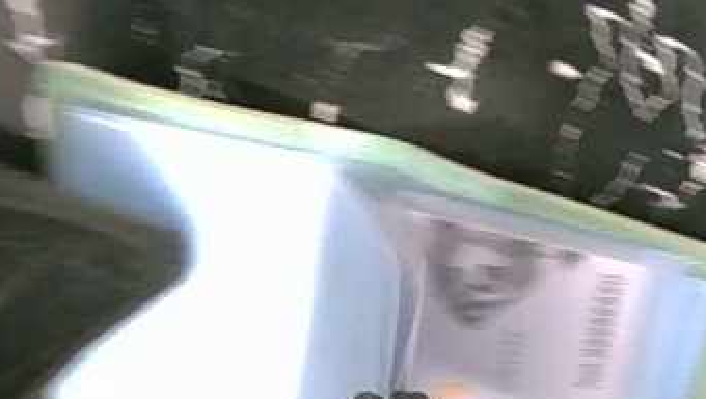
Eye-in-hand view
### Judge whether the point at 235,111 lies more than 10 centimeters away from the camera. Yes or no?
yes

### Which is farther away in this picture, the point at 545,254 or the point at 158,88?
the point at 158,88

### At what distance from the camera does the point at 603,7 appear?
roughly 16.2 centimeters

### How far do you reckon the point at 545,254 is from the point at 468,82?
roughly 3.7 centimeters

### What distance is there between the point at 158,88 and the point at 470,339?
roughly 8.7 centimeters

### Straight-line distance, the point at 567,28 to the point at 235,111?
roughly 7.2 centimeters

